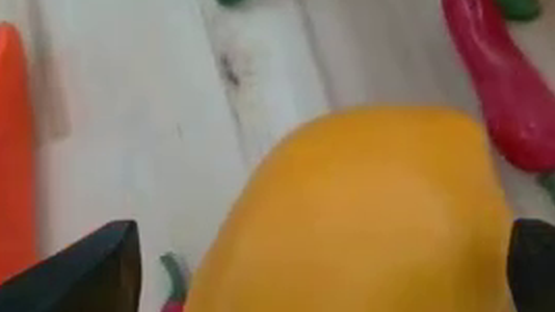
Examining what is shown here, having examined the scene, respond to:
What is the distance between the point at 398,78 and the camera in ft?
0.559

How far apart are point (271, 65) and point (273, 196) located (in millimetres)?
66

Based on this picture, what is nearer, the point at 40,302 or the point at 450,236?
the point at 40,302

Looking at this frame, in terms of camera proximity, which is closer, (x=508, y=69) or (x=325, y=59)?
(x=508, y=69)

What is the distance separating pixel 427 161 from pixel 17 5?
0.151 metres

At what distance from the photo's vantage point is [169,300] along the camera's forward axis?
0.173 m

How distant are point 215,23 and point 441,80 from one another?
65 millimetres

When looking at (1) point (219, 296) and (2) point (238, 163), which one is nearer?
(1) point (219, 296)

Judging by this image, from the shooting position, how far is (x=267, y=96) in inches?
7.09

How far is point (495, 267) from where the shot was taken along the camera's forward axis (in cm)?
12.3

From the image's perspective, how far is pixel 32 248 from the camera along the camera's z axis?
0.185 meters

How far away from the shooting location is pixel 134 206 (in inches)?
7.28

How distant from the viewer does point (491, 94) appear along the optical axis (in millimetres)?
155

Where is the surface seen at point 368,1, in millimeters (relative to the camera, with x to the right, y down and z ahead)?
(24, -41, 177)

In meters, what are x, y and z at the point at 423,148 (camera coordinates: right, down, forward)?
(0.026, -0.001, 0.123)

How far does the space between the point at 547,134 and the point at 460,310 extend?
0.169 ft

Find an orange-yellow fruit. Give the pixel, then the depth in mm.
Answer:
(350, 288), 116 mm

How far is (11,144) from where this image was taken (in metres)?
0.187
